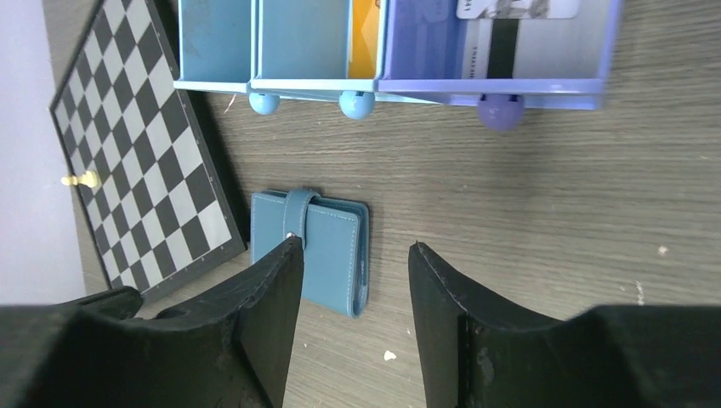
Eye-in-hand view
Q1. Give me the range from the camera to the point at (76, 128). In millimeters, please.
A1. 468 millimeters, roughly.

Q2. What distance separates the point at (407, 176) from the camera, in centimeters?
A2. Looks like 22.7 centimeters.

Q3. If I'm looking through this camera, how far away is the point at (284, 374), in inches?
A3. It's 4.4 inches away.

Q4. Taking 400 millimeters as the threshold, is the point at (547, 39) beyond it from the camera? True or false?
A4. False

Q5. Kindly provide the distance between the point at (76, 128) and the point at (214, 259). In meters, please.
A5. Close to 0.309 meters.

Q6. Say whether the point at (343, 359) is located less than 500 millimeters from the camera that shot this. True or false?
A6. True

